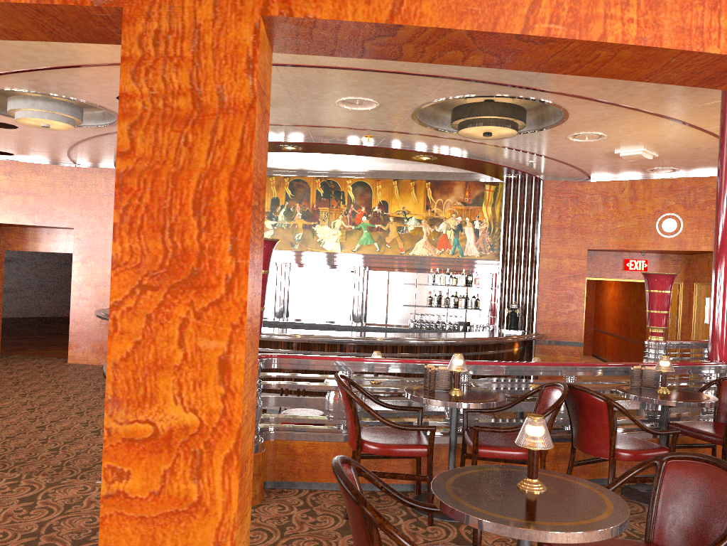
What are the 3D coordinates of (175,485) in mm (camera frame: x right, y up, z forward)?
(-468, -507, 1565)

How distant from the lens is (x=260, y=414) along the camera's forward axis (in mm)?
3876

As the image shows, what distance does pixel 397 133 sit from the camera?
305 inches

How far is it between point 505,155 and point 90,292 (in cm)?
764

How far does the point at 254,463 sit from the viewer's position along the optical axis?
3.80 m

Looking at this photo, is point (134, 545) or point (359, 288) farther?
point (359, 288)

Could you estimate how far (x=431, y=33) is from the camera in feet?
5.33

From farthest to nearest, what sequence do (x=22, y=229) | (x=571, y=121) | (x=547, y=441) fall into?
1. (x=22, y=229)
2. (x=571, y=121)
3. (x=547, y=441)

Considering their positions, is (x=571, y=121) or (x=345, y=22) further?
(x=571, y=121)

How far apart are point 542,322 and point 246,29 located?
950cm

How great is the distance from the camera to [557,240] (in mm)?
10364

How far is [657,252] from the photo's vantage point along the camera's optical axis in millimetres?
10147

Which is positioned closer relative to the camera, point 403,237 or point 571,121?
point 571,121

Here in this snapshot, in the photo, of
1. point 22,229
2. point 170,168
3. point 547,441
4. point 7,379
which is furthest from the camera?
point 22,229

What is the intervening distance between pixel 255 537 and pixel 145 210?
2373 millimetres

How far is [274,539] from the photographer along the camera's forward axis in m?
3.35

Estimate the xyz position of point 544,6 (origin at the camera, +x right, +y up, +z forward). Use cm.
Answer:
(46, 70, 161)

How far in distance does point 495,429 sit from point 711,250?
726 centimetres

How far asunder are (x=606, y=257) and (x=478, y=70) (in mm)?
6387

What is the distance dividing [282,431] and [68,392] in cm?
595

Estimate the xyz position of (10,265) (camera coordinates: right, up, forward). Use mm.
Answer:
(-11450, 525, 20408)

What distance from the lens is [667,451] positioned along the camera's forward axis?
389cm

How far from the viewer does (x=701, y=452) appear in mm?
4922
